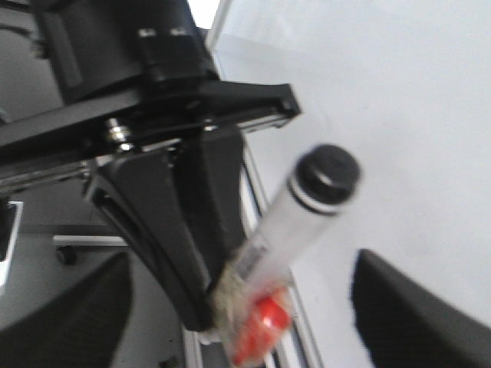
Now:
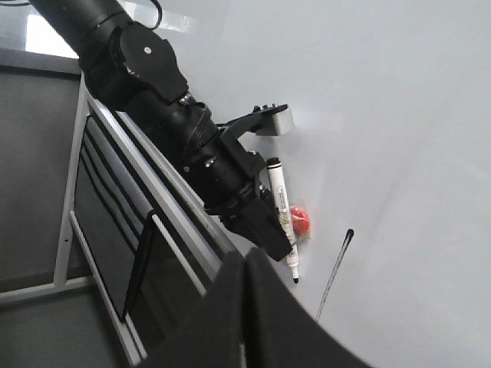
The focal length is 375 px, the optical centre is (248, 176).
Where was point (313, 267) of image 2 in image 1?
out of view
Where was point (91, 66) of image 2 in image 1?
moved
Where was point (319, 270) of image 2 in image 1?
out of view
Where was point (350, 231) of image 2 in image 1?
out of view
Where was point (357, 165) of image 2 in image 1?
out of view
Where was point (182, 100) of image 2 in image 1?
moved
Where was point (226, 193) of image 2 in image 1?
moved
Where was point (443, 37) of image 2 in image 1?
out of view
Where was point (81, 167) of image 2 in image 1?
hidden
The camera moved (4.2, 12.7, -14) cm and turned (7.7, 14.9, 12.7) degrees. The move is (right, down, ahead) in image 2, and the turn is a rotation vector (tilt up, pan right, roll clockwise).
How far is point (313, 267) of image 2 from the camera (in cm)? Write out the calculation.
In image 1: out of view, so can't triangulate
Estimated depth ~ 39.9 cm
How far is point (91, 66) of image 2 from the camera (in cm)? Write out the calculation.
In image 1: it moved, so can't triangulate
Estimated depth ~ 32.0 cm
